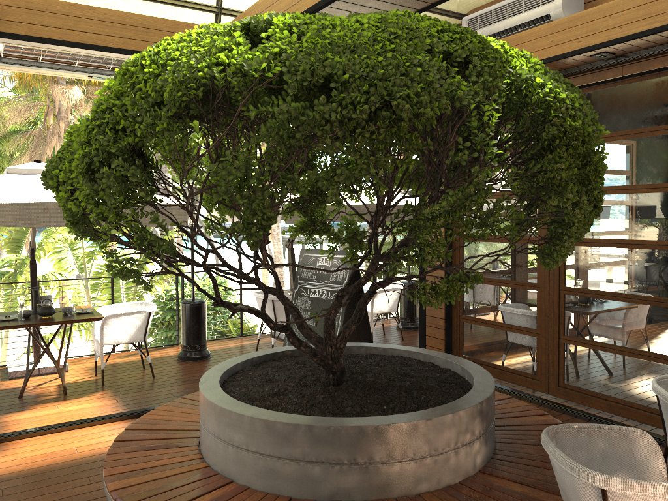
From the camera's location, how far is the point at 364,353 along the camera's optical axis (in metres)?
3.89

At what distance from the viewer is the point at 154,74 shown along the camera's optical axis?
2.12 metres

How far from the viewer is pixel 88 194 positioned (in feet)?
7.21

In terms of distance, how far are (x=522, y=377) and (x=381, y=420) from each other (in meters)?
3.67

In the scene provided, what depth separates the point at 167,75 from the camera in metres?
2.03

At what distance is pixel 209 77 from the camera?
6.34ft

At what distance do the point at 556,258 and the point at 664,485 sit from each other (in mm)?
927

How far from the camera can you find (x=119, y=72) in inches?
88.3

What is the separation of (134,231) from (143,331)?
441 centimetres

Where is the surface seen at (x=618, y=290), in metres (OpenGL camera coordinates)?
(2.40, -0.43, -4.87)

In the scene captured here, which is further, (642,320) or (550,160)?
(642,320)

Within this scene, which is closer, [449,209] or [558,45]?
[449,209]

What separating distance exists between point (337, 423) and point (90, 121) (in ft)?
5.19

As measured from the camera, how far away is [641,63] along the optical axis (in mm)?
4500

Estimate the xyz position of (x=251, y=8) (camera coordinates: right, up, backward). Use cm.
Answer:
(-61, 170, -425)

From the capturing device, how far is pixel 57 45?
4164 millimetres

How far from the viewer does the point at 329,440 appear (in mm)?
2458

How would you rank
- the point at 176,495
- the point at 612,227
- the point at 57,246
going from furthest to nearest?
the point at 57,246 → the point at 612,227 → the point at 176,495

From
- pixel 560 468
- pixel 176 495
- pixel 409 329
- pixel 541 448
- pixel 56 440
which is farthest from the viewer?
pixel 409 329

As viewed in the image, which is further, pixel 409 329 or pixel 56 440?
pixel 409 329

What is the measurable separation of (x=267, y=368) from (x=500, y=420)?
4.65 ft

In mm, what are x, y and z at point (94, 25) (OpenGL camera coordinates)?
(-1757, 1566, -4238)

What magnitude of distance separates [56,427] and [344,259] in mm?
2793
